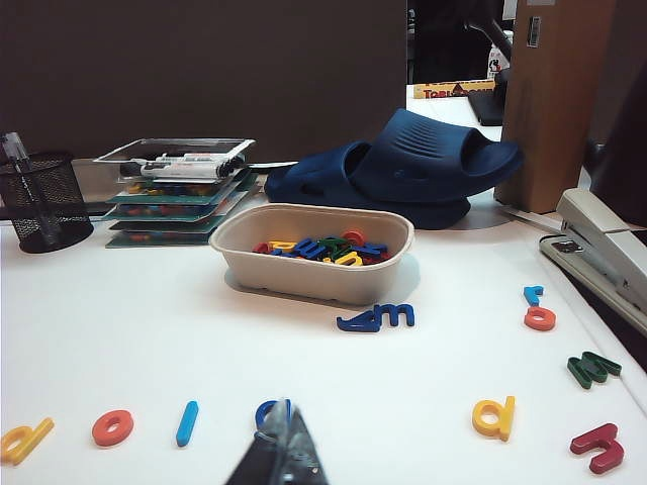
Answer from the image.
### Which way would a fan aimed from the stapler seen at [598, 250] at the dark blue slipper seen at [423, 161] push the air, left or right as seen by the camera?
left

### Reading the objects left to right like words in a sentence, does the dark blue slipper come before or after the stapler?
before

